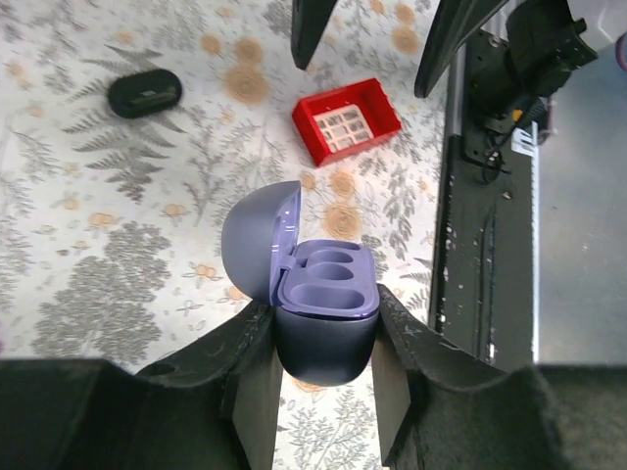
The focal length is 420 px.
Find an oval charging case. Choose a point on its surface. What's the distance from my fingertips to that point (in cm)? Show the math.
Where the fingertips would meet: at (326, 292), depth ≈ 14.9 cm
Oval charging case: at (312, 278), depth ≈ 11.6 cm
Ahead = object depth − fingertip depth = 11.6 − 14.9 = -3.3 cm
Right of the fingertips ≈ -0.4 cm
Down from the fingertips ≈ -0.8 cm
Distance = √(ahead² + right² + down²) = √((-3.3)² + (-0.4)² + (-0.8)²) = 3.4 cm
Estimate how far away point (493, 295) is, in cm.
47.0
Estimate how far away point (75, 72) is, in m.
0.378
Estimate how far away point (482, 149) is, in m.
0.510
